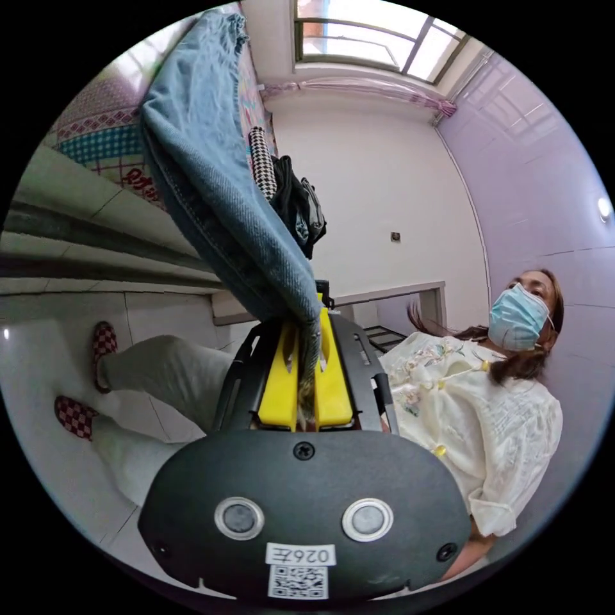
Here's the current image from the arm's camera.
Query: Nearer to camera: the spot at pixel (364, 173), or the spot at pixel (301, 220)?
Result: The spot at pixel (301, 220)
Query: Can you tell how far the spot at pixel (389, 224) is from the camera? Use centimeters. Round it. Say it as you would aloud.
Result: One hundred forty-six centimetres
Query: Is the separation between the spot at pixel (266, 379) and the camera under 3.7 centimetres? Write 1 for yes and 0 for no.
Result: 0
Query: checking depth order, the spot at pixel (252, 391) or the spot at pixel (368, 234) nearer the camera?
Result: The spot at pixel (252, 391)
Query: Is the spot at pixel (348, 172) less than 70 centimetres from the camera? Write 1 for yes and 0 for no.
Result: 0
